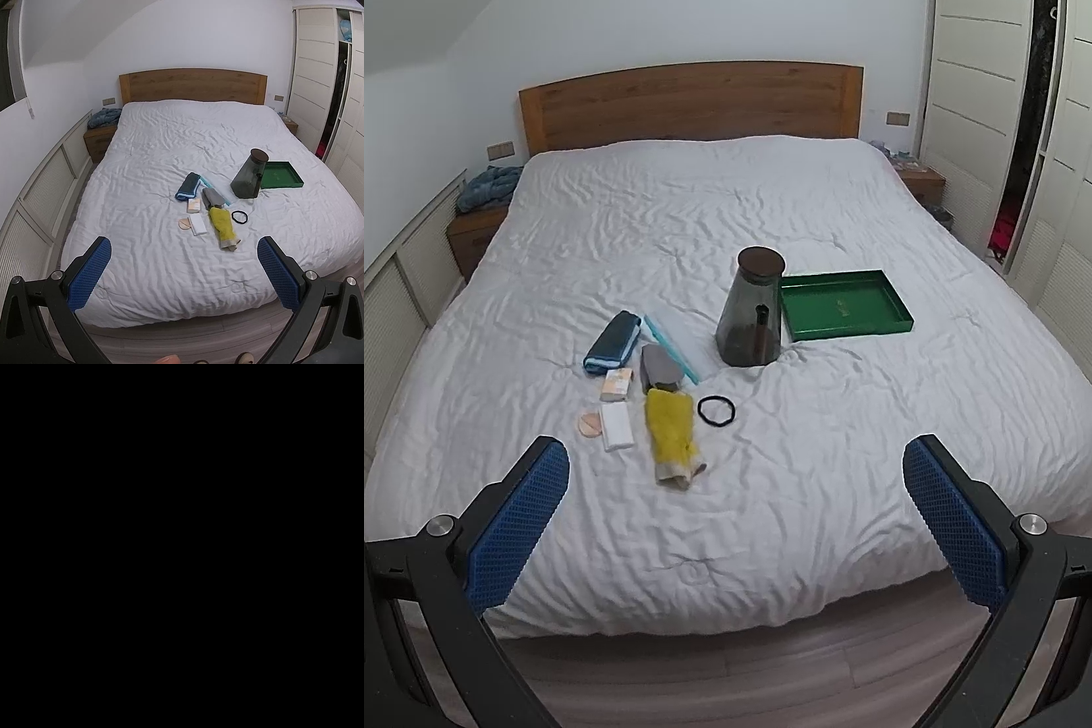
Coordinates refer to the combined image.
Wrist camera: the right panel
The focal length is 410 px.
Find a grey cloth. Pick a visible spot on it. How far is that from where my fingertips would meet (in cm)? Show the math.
Where the fingertips would meet: pixel (738, 434), depth ≈ 12.9 cm
Grey cloth: pixel (659, 366), depth ≈ 78.9 cm
Ahead = object depth - fingertip depth = 78.9 - 12.9 = 66.0 cm
Right of the fingertips ≈ -14.9 cm
Down from the fingertips ≈ 5.1 cm
Straight-line distance = sqrt(ahead^2 + right^2 + down^2) = sqrt(66.0^2 + (-14.9)^2 + 5.1^2) = 67.9 cm
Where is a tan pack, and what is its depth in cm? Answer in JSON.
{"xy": [617, 384], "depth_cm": 77.9}
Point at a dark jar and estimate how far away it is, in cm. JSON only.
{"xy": [750, 309], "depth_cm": 77.8}
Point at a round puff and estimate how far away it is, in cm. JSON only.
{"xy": [587, 423], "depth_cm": 72.3}
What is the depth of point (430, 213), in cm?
158.0
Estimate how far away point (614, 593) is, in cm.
52.0
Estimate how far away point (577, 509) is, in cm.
59.1
